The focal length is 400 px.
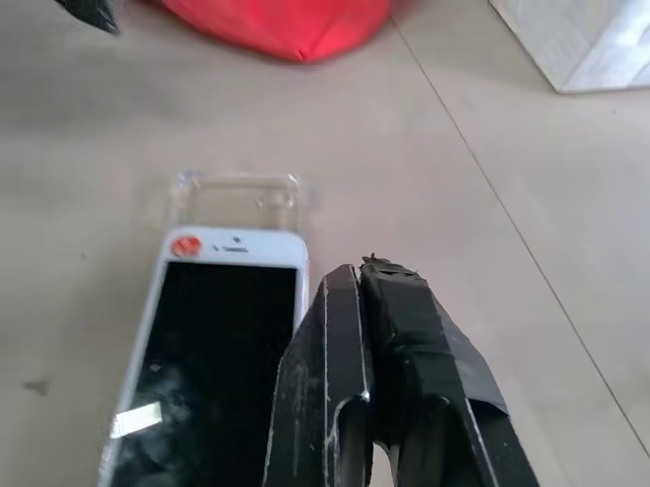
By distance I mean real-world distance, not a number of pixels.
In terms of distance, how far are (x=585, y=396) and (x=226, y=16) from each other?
0.823ft

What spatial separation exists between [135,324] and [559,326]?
16.3 cm

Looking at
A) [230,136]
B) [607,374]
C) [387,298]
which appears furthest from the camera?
[230,136]

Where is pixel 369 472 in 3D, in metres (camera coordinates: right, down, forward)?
(0.007, 0.035, 0.060)

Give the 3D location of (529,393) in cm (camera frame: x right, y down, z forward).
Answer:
(7.5, 5.4, 14.2)

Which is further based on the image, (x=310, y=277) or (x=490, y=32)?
(x=490, y=32)

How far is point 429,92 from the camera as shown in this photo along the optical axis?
9.16 inches

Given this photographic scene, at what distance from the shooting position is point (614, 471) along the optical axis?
5.17 inches

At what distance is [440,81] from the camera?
0.239 meters

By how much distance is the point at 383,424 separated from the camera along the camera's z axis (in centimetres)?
6.3

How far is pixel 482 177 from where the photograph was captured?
0.198 m

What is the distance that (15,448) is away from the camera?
0.401 ft

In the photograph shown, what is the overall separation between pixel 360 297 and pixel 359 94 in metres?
0.178

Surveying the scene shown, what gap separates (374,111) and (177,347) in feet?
0.521

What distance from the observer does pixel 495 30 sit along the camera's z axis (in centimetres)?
27.7

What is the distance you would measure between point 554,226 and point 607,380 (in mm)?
69

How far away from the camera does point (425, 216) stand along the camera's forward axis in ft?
0.594

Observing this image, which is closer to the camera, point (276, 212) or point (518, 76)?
point (276, 212)

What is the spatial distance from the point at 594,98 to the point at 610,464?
0.681 feet

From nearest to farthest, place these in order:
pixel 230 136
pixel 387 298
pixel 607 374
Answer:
pixel 387 298
pixel 607 374
pixel 230 136

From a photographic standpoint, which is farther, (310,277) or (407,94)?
(407,94)

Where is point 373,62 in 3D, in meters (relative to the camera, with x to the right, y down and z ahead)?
(0.033, -0.111, 0.245)

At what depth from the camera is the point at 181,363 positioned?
0.133m
